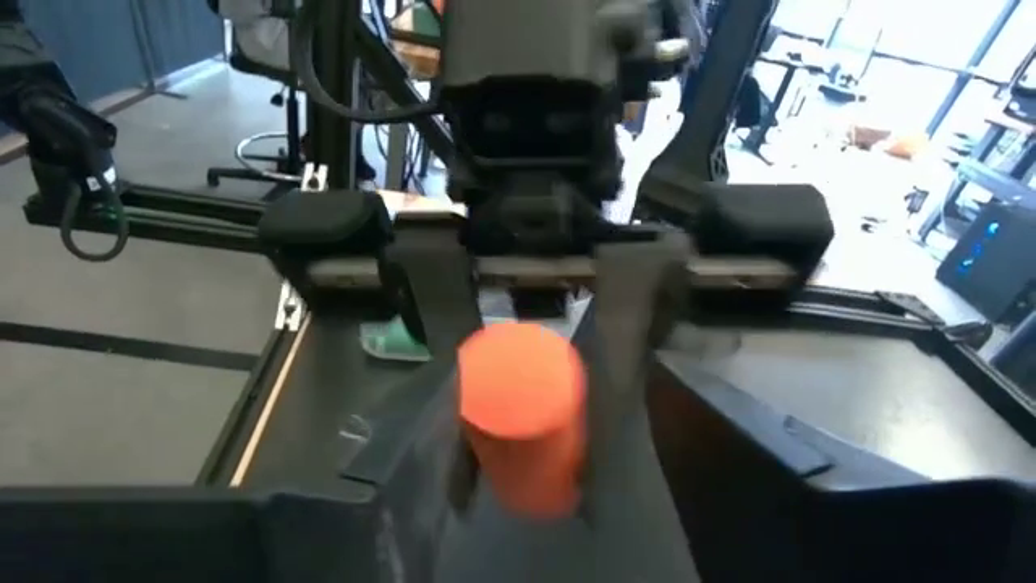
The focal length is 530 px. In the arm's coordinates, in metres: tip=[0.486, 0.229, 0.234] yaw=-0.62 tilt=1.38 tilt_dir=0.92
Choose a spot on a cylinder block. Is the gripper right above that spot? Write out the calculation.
Cylinder block: at (522, 407)
Spot straight below the gripper: (562, 390)
Error right in the picture ≈ -0.008 m
Error up in the picture ≈ -0.004 m
Picture right, in the arm's axes = (cos(yaw), sin(yaw)) = (cos(-0.62), sin(-0.62)) = (0.814, -0.581)
Picture up, in the arm's axes = (-sin(yaw), cos(yaw)) = (0.581, 0.814)
Move = error right · picture right + error up · picture up = -0.008 · (0.814, -0.581) + (-0.004) · (0.581, 0.814) = (-0.009, 0.001) m
Target = tip + move = (0.486, 0.229) + (-0.009, 0.001) = (0.477, 0.230) m
Length of the move = √((-0.009)² + 0.001²) = 0.009 m
Lined up (within 0.02 m)? 0.009 < 0.02, so yes
